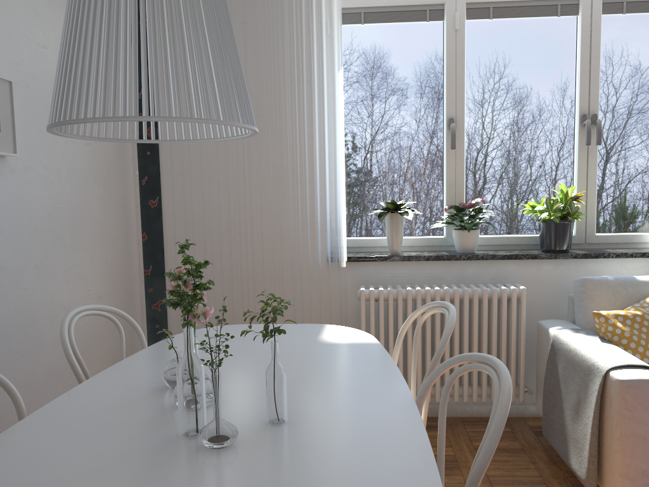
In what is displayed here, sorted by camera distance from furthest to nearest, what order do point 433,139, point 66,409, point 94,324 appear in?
point 433,139, point 94,324, point 66,409

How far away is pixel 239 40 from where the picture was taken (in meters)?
3.02

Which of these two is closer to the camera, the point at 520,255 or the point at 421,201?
the point at 520,255

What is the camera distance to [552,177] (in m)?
3.32

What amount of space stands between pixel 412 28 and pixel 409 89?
1.14ft

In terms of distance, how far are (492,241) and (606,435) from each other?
1.42m

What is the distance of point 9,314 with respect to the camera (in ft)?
6.71

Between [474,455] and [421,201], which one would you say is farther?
[421,201]

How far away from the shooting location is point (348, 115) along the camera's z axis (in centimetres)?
335

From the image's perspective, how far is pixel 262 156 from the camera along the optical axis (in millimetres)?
3065

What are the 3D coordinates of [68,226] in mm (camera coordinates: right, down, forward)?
(-1128, -120, 2478)

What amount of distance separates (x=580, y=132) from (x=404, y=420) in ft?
8.56

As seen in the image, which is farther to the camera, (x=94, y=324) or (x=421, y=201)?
(x=421, y=201)

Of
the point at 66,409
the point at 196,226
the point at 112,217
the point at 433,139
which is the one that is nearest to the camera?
the point at 66,409

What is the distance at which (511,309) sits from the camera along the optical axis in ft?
9.66

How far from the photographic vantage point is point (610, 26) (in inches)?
127

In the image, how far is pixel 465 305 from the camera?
2.95 m

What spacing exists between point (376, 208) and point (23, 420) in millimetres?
2233

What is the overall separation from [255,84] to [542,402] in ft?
7.42

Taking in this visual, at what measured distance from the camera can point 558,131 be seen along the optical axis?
130 inches

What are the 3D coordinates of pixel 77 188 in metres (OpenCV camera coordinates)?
(-1.12, -0.29, 2.56)

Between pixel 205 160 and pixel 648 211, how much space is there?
2.59 m

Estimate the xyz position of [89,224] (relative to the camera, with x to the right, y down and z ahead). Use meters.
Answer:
(-1.12, -0.14, 2.67)
